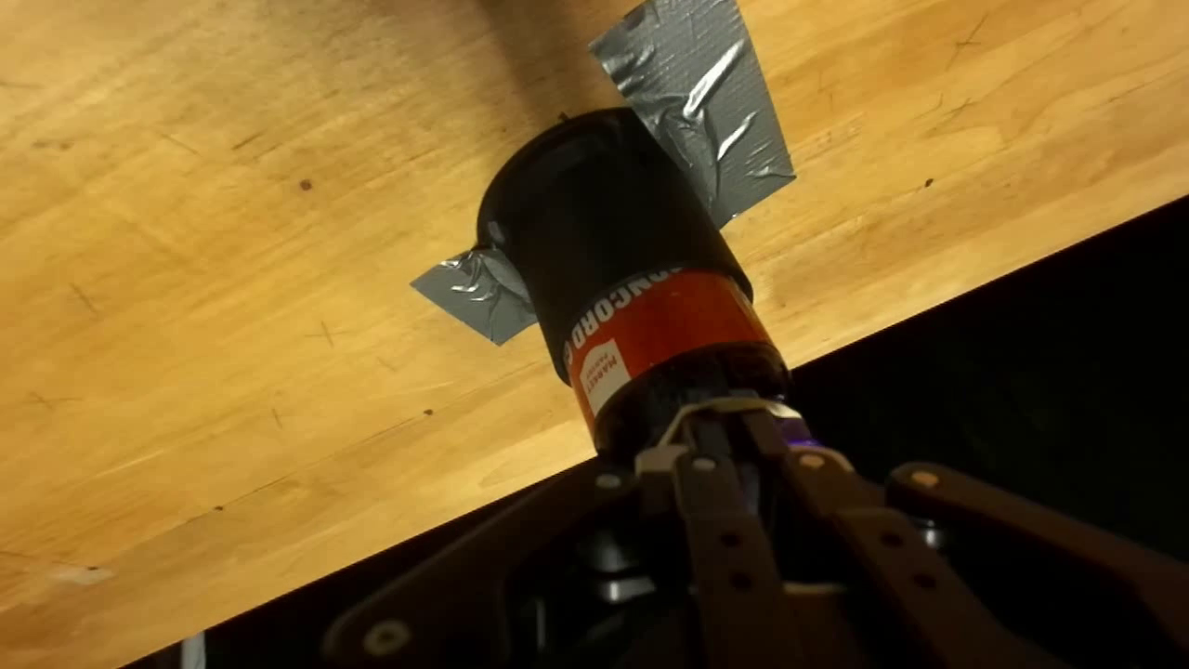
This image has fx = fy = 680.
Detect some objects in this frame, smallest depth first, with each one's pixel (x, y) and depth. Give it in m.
1. black cylindrical holder: [593, 204], 0.245 m
2. silver duct tape: [690, 70], 0.250 m
3. silver duct tape: [481, 288], 0.311 m

